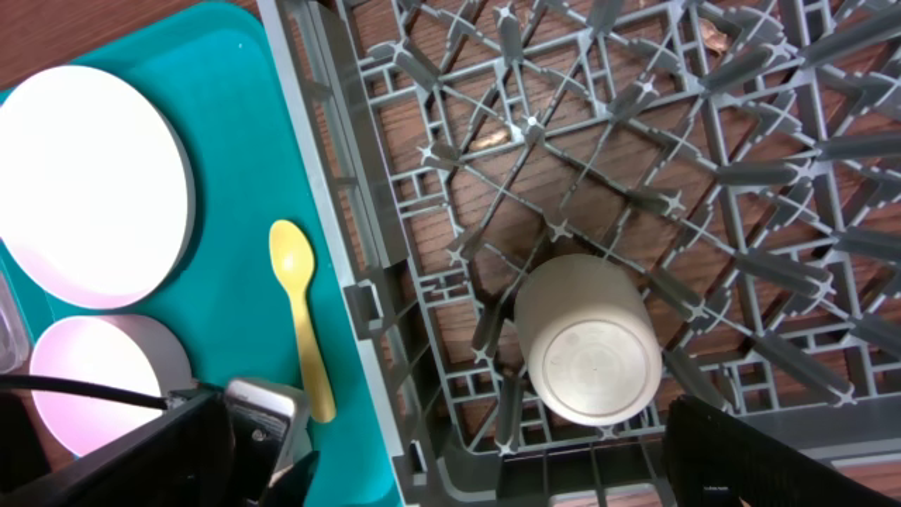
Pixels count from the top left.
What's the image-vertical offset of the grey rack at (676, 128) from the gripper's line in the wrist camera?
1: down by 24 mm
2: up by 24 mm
2
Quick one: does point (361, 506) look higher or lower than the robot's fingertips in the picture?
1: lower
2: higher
1
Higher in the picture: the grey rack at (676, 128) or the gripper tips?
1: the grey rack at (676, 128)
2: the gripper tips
1
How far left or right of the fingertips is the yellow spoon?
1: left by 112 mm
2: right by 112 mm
1
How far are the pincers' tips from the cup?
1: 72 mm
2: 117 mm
2
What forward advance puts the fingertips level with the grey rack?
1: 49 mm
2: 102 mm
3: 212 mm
3
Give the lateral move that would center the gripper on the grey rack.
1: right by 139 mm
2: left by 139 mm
1
